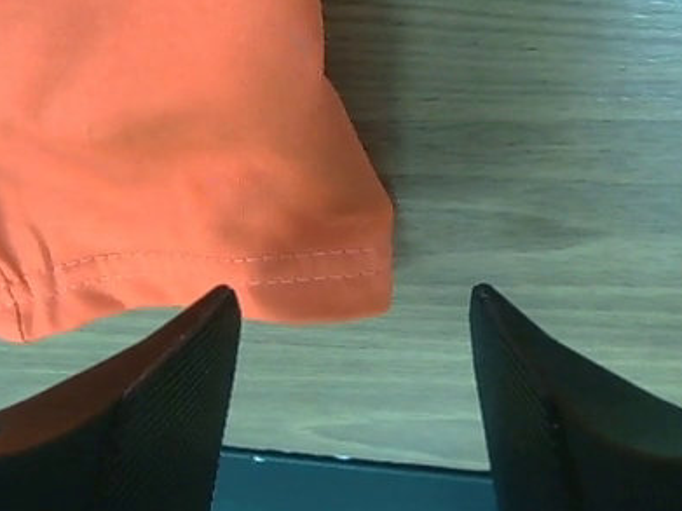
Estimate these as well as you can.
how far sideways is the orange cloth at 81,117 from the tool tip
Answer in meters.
Around 0.057 meters to the left.

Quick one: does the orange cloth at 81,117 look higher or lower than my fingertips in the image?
The orange cloth at 81,117 is higher in the image.

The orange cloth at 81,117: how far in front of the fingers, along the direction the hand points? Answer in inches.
The orange cloth at 81,117: 1.1 inches.

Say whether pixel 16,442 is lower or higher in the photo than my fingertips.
In the photo, pixel 16,442 appears lower than the fingertips.

